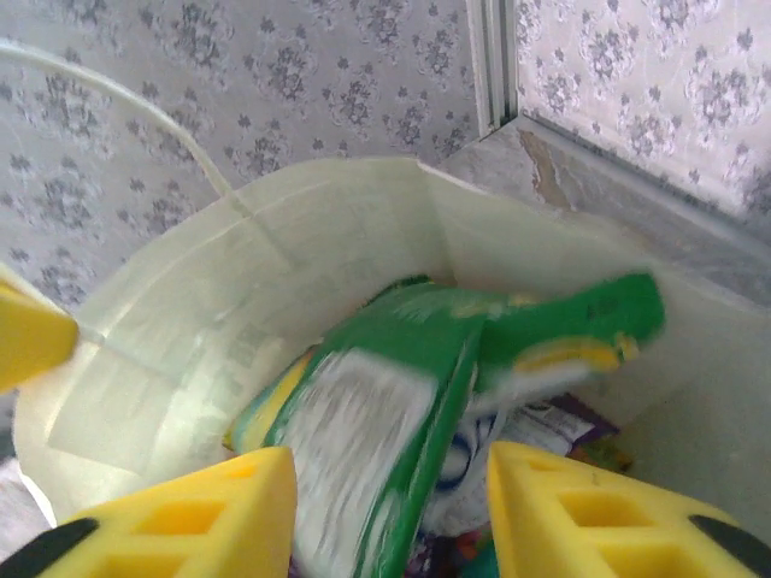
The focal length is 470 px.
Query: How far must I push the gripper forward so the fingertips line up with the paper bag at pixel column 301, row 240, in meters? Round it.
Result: 0.12 meters
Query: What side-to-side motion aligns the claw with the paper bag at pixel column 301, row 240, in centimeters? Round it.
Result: 4 centimeters left
